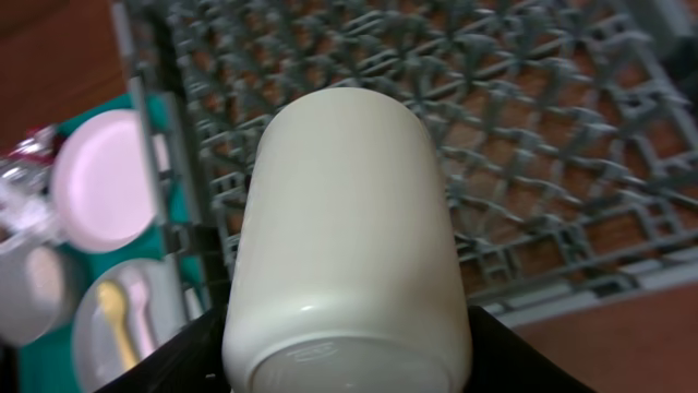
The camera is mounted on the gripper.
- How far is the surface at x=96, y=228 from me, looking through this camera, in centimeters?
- I'd estimate 46.6cm.
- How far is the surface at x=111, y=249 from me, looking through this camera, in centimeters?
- I'd estimate 44.6cm.
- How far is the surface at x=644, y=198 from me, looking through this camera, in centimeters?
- I'd estimate 30.3cm.
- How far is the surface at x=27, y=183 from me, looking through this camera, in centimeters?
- I'd estimate 47.0cm.
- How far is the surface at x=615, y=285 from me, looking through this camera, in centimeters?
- I'd estimate 24.5cm.
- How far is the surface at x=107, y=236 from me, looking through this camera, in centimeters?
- I'd estimate 46.0cm.
